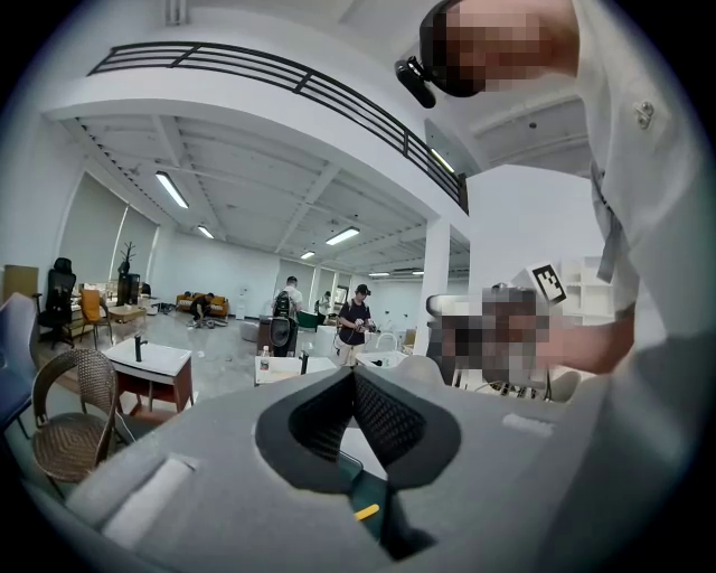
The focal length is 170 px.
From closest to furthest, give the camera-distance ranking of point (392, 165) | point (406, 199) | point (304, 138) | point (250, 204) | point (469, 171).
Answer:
1. point (304, 138)
2. point (392, 165)
3. point (406, 199)
4. point (250, 204)
5. point (469, 171)

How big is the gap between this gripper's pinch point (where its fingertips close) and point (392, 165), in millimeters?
2050

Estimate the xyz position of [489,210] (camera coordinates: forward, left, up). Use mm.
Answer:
(2297, -2273, 1228)

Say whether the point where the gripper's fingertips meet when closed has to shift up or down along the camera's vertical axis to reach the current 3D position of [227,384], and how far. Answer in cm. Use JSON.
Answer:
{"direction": "down", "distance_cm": 132.3}

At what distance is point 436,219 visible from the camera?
2142 millimetres

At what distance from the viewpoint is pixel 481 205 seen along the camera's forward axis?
241.0 cm

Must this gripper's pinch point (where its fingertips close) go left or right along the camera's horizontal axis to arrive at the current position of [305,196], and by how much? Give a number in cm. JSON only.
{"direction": "left", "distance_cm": 77.2}

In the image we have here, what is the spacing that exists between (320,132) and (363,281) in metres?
4.78

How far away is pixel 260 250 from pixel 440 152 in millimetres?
6068

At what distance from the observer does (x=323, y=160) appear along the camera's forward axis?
170.5cm

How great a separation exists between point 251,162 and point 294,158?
0.64 meters

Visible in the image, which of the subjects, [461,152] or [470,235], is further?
[461,152]

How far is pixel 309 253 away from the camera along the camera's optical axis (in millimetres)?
4959

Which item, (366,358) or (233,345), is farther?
(233,345)

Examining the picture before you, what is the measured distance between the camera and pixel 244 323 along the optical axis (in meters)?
3.68

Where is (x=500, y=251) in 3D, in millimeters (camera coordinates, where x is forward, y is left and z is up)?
(2128, -2254, 499)

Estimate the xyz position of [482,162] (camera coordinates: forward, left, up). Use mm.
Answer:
(3396, -3496, 3311)

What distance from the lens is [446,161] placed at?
3802 mm

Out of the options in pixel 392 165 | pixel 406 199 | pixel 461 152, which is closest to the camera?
pixel 392 165

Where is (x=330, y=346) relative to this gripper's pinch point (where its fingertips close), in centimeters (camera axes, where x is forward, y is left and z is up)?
(378.6, 59.6, -146.1)

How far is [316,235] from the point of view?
4248 mm

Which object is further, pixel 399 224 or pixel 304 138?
pixel 399 224

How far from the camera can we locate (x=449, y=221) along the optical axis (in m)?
2.18

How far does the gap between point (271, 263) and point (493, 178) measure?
607.3 cm

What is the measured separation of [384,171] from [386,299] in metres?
5.01

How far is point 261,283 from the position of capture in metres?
4.99

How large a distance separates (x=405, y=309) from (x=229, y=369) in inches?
204.42
